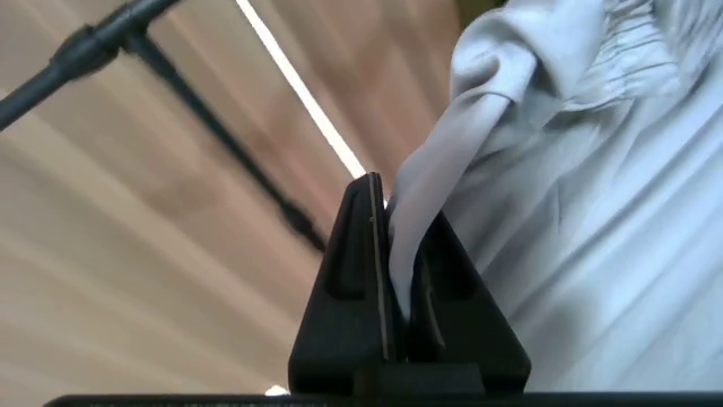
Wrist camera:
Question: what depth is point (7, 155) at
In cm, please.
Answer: Roughly 56.5cm.

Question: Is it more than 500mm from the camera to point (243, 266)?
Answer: Yes.

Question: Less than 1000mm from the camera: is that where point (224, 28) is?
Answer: Yes.

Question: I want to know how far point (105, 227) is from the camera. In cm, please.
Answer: Roughly 67.8cm.

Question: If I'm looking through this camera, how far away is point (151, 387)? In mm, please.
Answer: Roughly 979mm.

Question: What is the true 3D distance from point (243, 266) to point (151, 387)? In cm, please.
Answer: Roughly 48.9cm.

